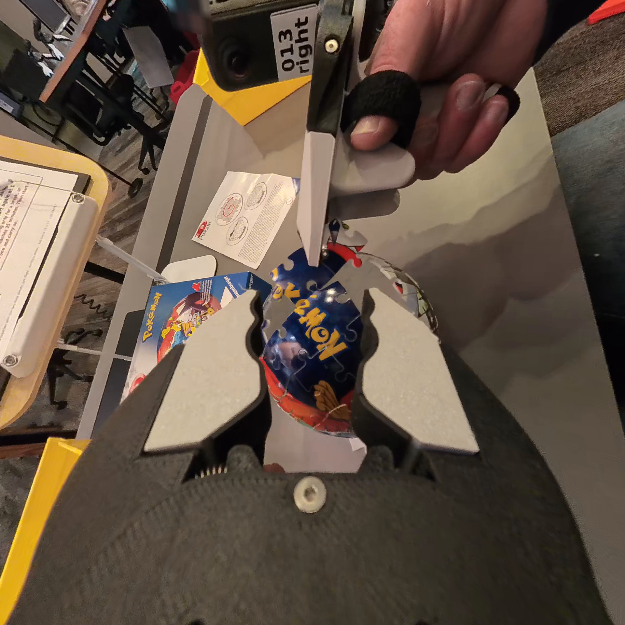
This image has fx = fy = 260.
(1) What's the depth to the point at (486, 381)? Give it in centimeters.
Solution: 20.1 cm.
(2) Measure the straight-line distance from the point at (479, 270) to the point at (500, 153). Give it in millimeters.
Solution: 117 mm.
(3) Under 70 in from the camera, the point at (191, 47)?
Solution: No.
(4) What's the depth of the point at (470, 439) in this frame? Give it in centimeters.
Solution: 6.2 cm.
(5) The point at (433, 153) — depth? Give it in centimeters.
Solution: 16.6 cm.
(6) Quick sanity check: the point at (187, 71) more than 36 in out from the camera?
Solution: Yes.
